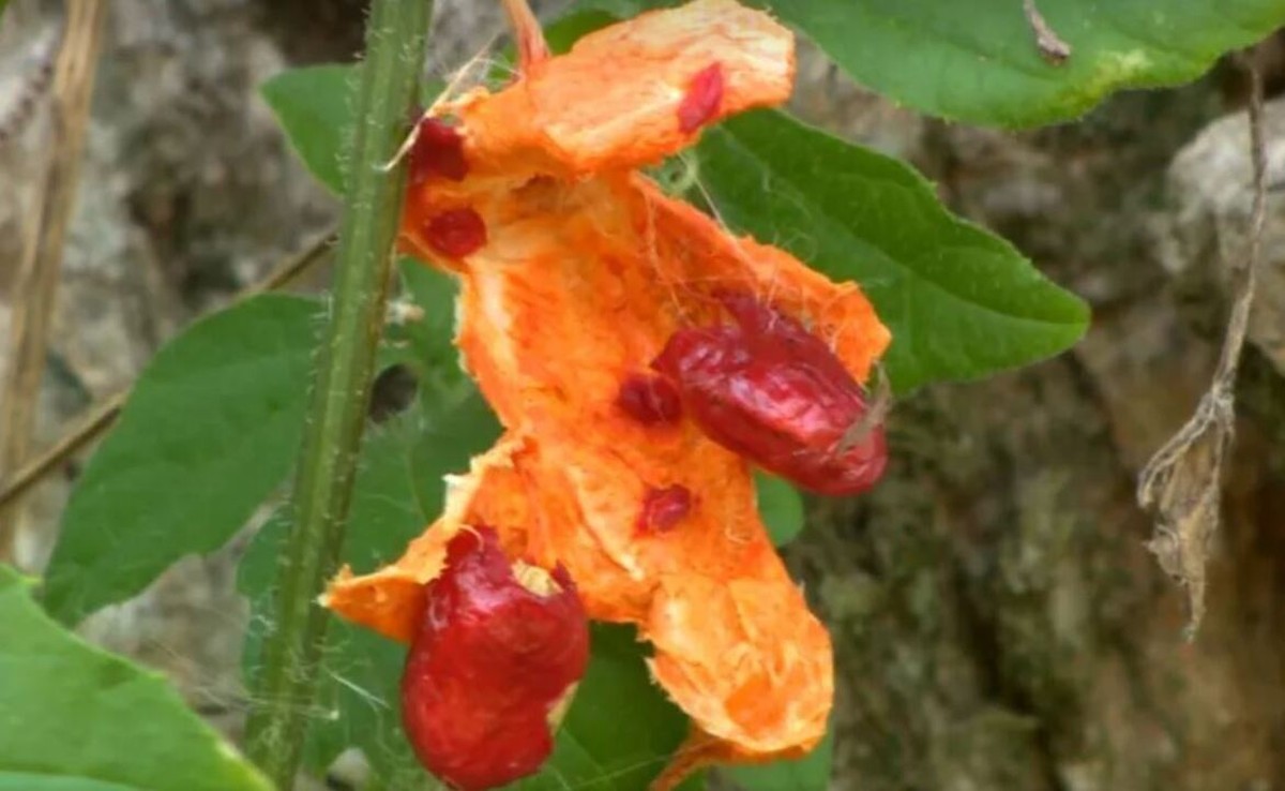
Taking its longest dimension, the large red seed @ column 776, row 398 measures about 13 mm.
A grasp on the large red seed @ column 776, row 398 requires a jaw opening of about 7 mm.
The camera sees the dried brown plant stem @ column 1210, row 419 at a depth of 164 mm.
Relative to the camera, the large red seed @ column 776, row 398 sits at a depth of 141 mm.
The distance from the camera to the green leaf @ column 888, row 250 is 159 mm.
